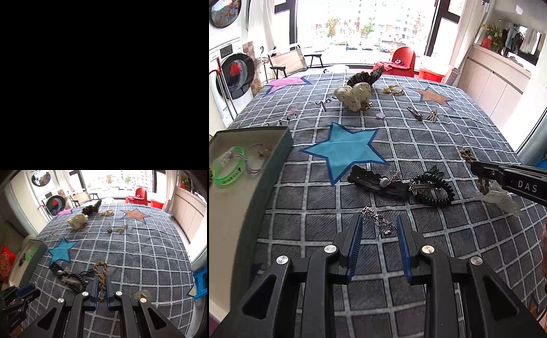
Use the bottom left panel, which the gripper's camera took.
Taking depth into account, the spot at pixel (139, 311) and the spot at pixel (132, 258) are 14.4 centimeters apart.
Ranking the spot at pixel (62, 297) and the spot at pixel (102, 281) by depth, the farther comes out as the spot at pixel (62, 297).
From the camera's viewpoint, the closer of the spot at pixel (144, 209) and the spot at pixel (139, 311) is the spot at pixel (139, 311).
